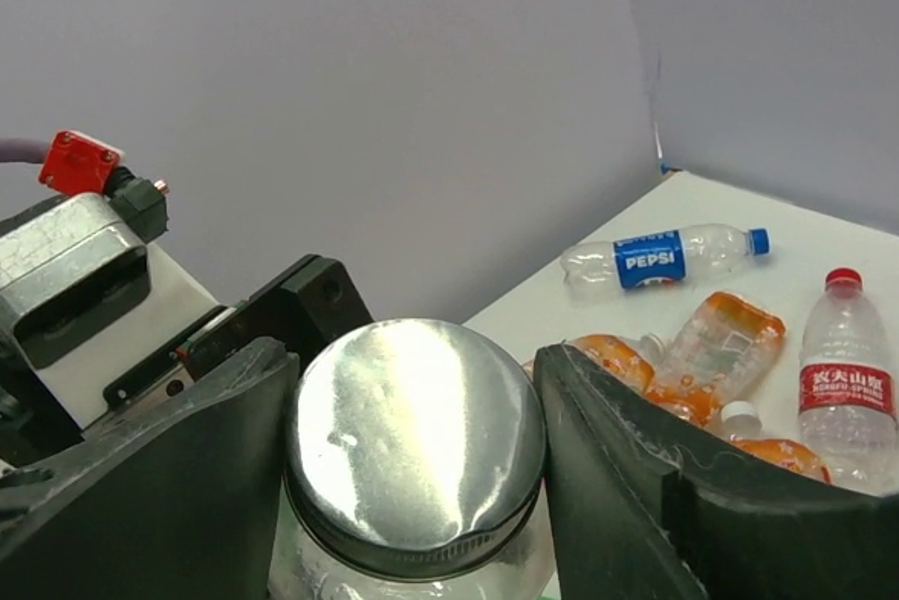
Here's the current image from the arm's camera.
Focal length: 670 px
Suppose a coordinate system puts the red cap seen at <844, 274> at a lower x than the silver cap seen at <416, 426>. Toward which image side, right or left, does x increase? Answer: left
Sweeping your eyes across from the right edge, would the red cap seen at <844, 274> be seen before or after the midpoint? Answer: before
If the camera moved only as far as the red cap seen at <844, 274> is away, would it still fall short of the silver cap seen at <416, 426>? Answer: no
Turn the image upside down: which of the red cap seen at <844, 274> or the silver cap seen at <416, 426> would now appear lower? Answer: the red cap
